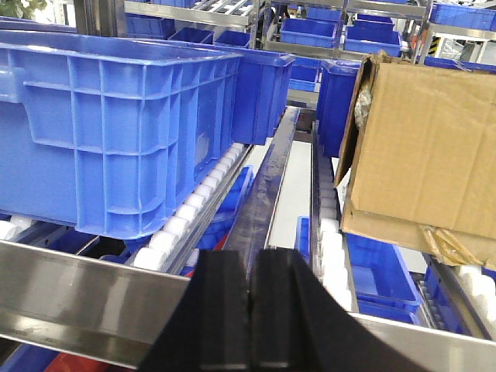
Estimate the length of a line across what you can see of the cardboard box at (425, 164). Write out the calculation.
True span ≈ 19.5 cm
Edge pixels: (410, 248), (443, 68)
Span in the image = √((443 − 410)² + (248 − 68)²) = 183 px
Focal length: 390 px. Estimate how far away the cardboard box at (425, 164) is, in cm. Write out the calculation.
Depth = focal length × true span ÷ span in the image = 390 × 19.5 ÷ 183 = 41.6 cm
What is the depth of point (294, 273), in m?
0.099
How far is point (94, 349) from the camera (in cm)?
31.6
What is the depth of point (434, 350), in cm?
28.0
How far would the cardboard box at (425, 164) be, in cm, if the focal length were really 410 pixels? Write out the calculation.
Depth = focal length × true span ÷ span in the image = 410 × 19.5 ÷ 183 = 43.7 cm
